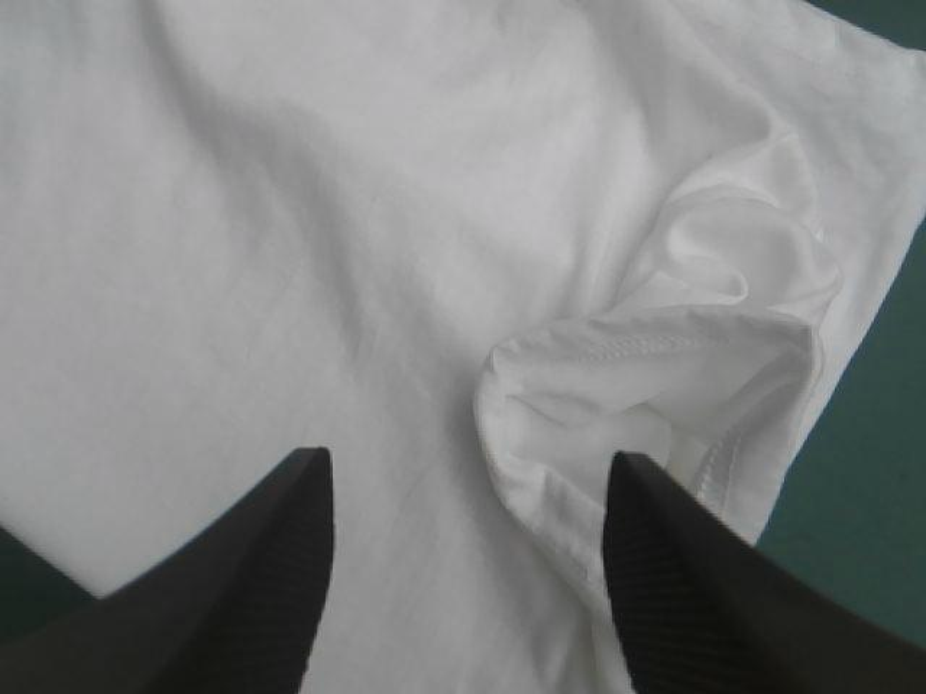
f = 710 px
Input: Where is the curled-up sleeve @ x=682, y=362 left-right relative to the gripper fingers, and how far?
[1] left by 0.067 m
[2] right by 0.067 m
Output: 2
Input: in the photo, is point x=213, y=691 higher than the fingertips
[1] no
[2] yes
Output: 1
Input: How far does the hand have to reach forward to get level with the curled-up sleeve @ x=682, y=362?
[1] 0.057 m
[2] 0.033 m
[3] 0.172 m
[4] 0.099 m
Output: 4
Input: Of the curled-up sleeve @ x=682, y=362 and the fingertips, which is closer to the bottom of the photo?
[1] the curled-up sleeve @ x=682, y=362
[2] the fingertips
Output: 2
